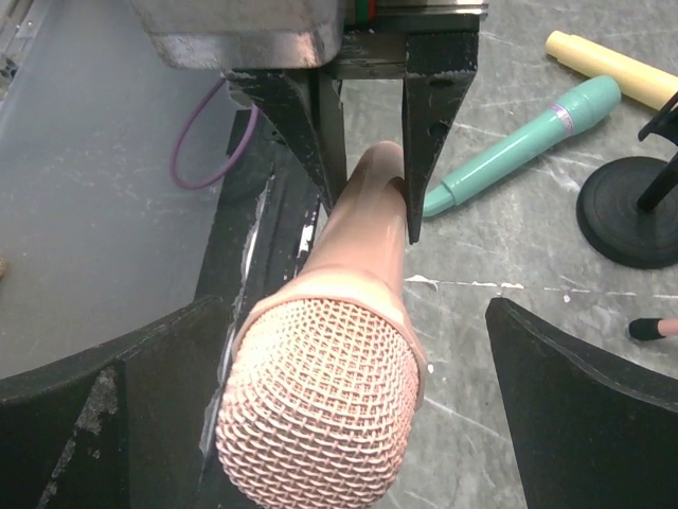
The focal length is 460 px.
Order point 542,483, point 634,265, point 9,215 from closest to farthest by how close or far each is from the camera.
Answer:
1. point 542,483
2. point 634,265
3. point 9,215

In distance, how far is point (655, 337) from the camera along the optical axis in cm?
36.9

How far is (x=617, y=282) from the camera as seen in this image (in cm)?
40.9

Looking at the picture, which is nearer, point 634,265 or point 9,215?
point 634,265

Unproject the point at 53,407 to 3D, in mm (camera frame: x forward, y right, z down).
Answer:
(75, -45, 24)

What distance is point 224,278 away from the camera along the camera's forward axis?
0.500m

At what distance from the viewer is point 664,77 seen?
436 mm

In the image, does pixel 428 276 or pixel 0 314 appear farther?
pixel 0 314

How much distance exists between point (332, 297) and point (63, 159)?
0.646m

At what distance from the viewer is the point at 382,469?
0.092 metres

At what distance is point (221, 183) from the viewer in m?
0.548

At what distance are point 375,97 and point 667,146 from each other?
0.321 m

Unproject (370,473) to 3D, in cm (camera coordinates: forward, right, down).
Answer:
(9.2, 0.6, 4.4)

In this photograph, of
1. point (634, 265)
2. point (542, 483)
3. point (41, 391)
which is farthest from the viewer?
point (634, 265)

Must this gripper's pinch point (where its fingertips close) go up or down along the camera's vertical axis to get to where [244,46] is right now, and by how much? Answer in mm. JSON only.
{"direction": "up", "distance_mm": 61}

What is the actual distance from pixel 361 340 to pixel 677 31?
0.608 metres

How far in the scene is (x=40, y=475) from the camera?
73mm

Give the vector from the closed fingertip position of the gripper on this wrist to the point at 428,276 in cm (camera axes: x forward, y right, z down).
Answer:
(30.4, 8.5, 0.4)

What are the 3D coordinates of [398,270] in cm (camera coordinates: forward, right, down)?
(15.1, 2.0, 0.5)

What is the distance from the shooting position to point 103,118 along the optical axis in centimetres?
63.7

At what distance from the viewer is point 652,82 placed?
43.9 centimetres

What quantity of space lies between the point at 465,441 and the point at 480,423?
0.066ft

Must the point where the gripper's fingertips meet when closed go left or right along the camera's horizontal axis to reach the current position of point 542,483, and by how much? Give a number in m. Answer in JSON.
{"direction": "right", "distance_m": 0.040}

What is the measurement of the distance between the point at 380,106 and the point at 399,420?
19.51 inches

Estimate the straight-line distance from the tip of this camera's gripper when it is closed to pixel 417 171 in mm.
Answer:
75

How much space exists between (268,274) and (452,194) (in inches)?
8.19
